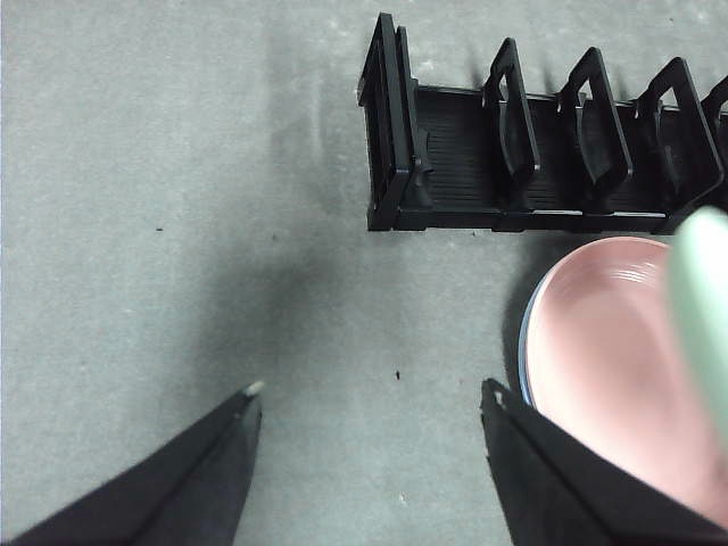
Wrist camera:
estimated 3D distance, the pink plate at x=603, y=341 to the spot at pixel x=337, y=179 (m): 0.22
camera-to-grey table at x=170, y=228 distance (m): 0.34
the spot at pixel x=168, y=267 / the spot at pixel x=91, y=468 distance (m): 0.12
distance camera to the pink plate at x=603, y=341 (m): 0.37
